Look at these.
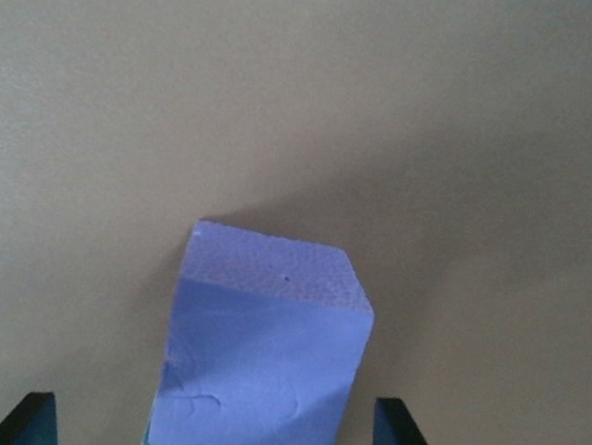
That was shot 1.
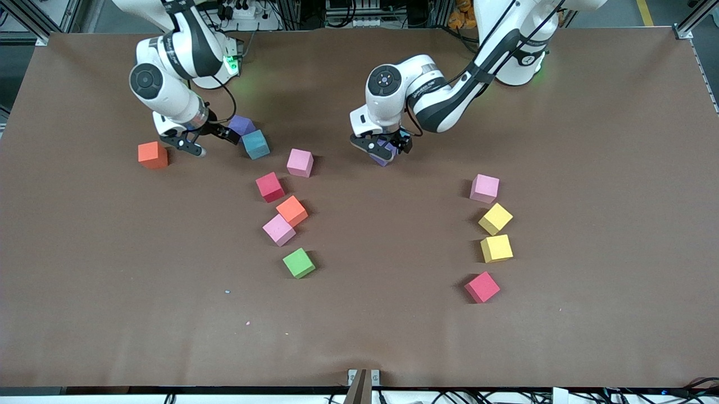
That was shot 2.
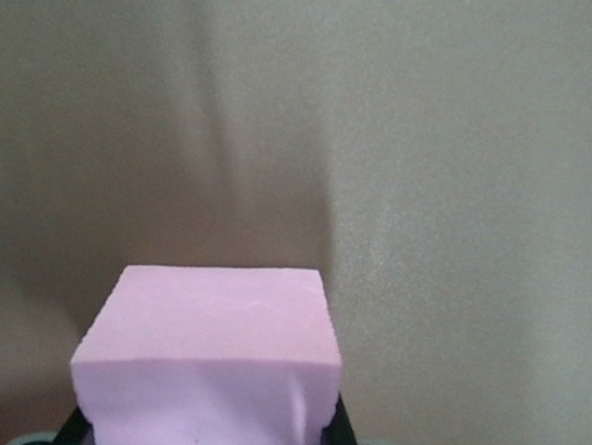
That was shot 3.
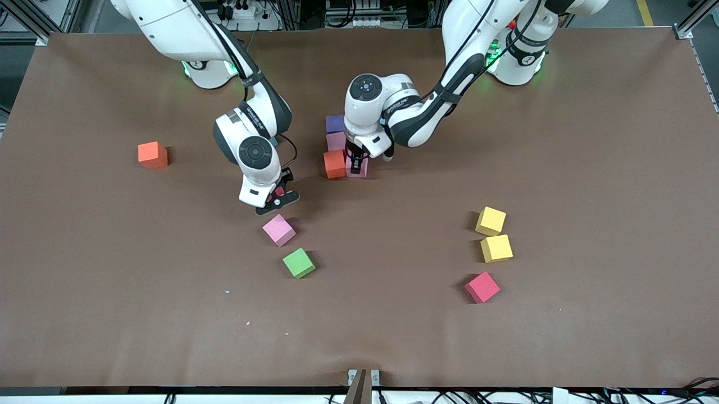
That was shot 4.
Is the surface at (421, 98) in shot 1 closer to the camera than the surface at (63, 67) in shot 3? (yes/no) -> no
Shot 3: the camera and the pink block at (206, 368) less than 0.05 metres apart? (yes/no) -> no
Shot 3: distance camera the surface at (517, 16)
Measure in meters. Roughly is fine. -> 0.17 metres
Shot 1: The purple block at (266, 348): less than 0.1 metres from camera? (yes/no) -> no
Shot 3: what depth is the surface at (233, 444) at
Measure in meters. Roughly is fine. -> 0.13 metres
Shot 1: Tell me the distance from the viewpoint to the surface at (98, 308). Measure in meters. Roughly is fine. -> 0.21 metres
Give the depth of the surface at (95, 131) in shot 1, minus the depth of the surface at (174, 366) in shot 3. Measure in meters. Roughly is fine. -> 0.07 metres
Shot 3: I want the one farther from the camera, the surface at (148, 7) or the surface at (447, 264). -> the surface at (447, 264)
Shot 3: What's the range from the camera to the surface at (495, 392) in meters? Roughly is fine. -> 0.20 metres
